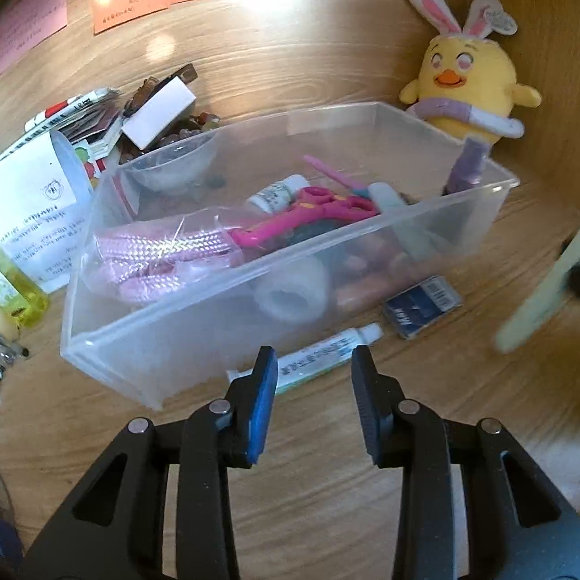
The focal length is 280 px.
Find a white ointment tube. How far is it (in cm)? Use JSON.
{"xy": [328, 349], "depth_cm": 14.0}
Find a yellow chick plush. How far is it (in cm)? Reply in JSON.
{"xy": [464, 83], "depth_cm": 23.5}
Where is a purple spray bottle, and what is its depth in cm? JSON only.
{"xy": [469, 166], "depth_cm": 14.8}
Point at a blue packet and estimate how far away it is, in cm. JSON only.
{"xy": [422, 304], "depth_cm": 16.2}
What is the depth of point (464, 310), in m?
0.167
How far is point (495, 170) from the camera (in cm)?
14.9
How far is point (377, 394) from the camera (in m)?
0.086
